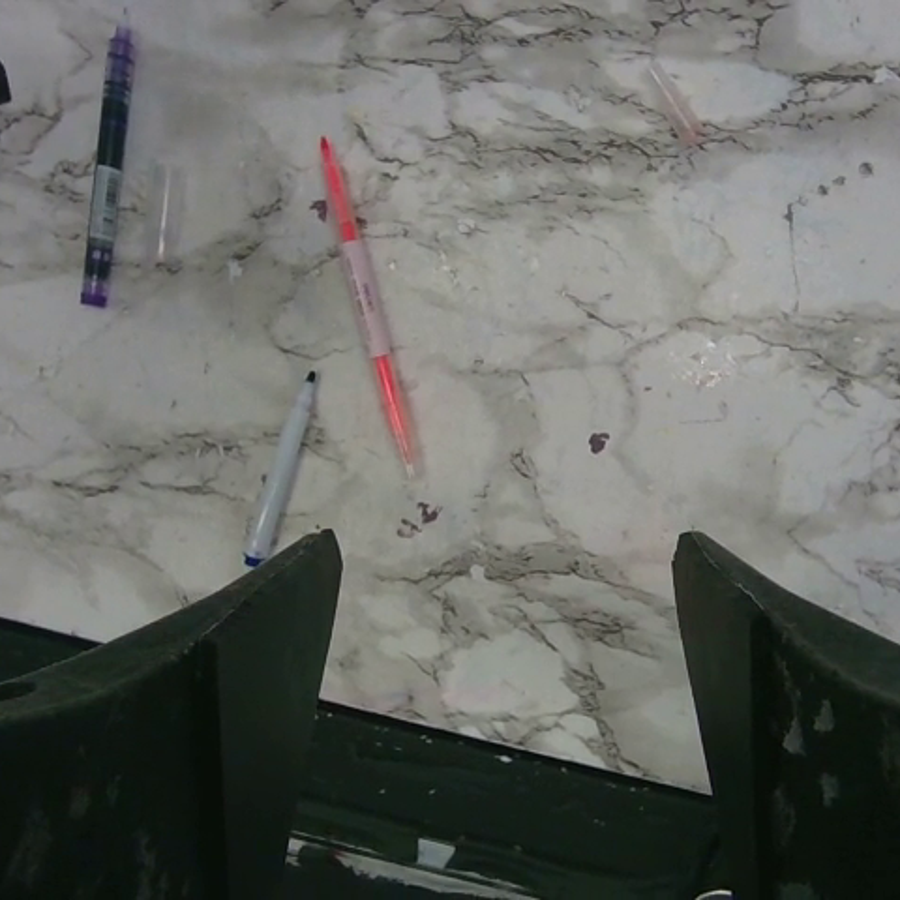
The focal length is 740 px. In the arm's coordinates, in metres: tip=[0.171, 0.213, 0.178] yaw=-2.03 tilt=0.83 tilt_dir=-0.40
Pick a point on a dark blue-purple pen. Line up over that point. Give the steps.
Dark blue-purple pen: at (120, 60)
Where the gripper would land: (546, 487)
Error right in the picture: about -0.176 m
Error up in the picture: about 0.182 m
Picture right, in the arm's axes = (cos(yaw), sin(yaw)) = (cos(-2.03), sin(-2.03)) = (-0.443, -0.896)
Picture up, in the arm's axes = (-sin(yaw), cos(yaw)) = (0.896, -0.443)
Move = error right * picture right + error up * picture up = -0.176 * (-0.443, -0.896) + 0.182 * (0.896, -0.443) = (0.241, 0.077) m
New position = tip + move = (0.171, 0.213) + (0.241, 0.077) = (0.412, 0.290) m
Distance to move = sqrt(0.241^2 + 0.077^2) = 0.253 m
Lined up to begin with (within 0.02 m)? 0.253 >= 0.02, so no
